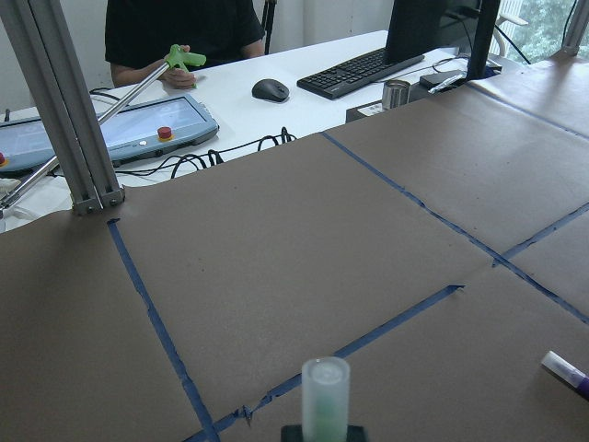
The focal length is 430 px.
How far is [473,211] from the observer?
617mm

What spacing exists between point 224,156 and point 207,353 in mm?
571

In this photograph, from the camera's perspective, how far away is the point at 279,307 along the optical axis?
0.48m

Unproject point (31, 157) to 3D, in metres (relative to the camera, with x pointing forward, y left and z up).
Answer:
(0.869, 0.535, 0.135)

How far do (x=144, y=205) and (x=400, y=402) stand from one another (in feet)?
1.44

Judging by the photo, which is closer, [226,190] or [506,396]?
[506,396]

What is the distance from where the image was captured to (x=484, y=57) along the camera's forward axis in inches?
41.87

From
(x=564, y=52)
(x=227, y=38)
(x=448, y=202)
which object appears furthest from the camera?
(x=227, y=38)

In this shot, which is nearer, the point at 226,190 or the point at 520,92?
the point at 226,190

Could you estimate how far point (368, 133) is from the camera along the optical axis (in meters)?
0.80

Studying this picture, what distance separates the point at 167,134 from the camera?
0.92 m

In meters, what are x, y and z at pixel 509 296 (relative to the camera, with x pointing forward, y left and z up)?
(0.495, -0.248, -0.084)

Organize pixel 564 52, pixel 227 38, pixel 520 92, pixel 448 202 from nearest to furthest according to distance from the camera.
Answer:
pixel 448 202 < pixel 520 92 < pixel 564 52 < pixel 227 38

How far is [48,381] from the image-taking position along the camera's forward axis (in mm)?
415

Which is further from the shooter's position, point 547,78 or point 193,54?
point 193,54

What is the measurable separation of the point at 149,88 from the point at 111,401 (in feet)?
3.27

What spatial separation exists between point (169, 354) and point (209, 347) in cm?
4.0

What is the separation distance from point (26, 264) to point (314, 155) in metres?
0.46

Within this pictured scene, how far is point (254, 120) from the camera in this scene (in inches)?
41.90

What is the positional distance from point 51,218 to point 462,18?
3.291 feet

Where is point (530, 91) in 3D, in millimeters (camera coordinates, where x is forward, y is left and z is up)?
(945, -521, 292)

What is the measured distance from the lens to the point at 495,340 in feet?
1.47

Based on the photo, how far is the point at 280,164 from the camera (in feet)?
2.35
